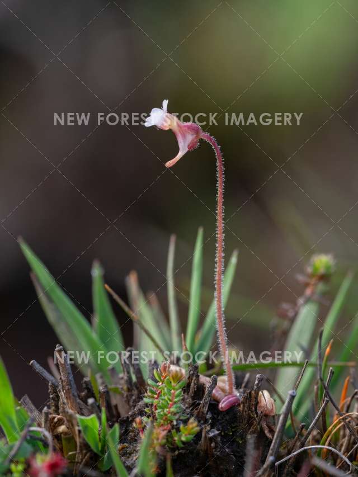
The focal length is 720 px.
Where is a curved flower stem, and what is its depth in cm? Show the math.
Position in the image: (220, 262)
Endpoints: (209, 135), (229, 392)
Apparent span = sqrt((229 - 209)^2 + (392 - 135)^2) = 258 px
Physical span ≈ 3.9 cm
Distance = focal length * physical span / apparent span = 720 * 3.9 / 258 = 10.9 cm
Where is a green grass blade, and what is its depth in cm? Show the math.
Position in the image: (68, 312)
Endpoints: (21, 240), (109, 381)
Apparent span = sqrt((109 - 21)^2 + (381 - 240)^2) = 166 px
Physical span ≈ 3.0 cm
Distance = focal length * physical span / apparent span = 720 * 3.0 / 166 = 13.0 cm
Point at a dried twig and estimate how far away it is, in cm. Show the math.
Position in the image: (279, 430)
Endpoints: (260, 474), (292, 390)
Apparent span = sqrt((292 - 260)^2 + (474 - 390)^2) = 90 px
Physical span ≈ 1.2 cm
Distance = focal length * physical span / apparent span = 720 * 1.2 / 90 = 9.6 cm
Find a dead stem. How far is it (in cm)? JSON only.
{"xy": [315, 447], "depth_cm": 10.3}
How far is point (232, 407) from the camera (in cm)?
10.9
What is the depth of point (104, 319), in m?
0.14
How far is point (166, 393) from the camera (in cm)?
10.0
